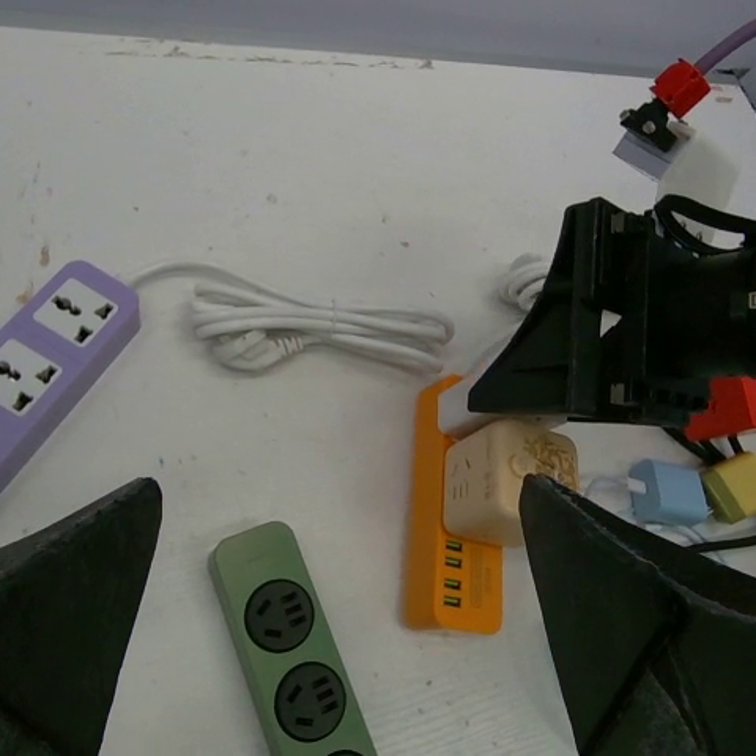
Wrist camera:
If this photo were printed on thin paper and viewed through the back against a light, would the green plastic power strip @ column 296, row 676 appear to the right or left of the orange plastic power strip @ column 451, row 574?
right
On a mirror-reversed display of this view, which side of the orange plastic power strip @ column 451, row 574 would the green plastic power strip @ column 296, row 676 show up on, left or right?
right
